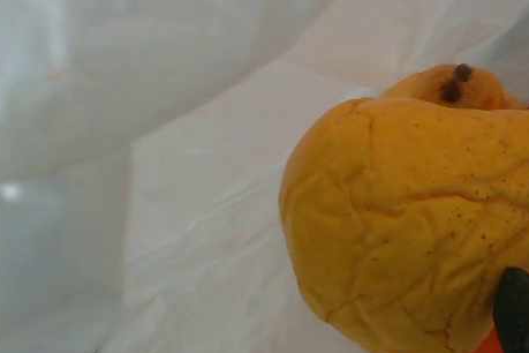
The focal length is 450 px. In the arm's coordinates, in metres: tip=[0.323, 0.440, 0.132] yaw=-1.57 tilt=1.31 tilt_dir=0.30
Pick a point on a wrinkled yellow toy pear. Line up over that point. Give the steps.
Wrinkled yellow toy pear: at (425, 210)
Going straight down, the gripper lands at: (337, 306)
Gap right in the image ≈ 0.028 m
Gap up in the image ≈ 0.012 m
Image right, in the arm's axes = (cos(yaw), sin(yaw)) = (cos(-1.57), sin(-1.57)) = (0.001, -1.000)
Image up, in the arm's axes = (-sin(yaw), cos(yaw)) = (1.000, 0.001)
Move = gap right × image right + gap up × image up = 0.028 × (0.001, -1.000) + 0.012 × (1.000, 0.001) = (0.012, -0.028) m
New position = tip + move = (0.323, 0.440) + (0.012, -0.028) = (0.335, 0.412) m
Length of the move = √(0.012² + (-0.028)²) = 0.030 m
Already lined up (within 0.02 m)? 0.030 ≥ 0.02, so no
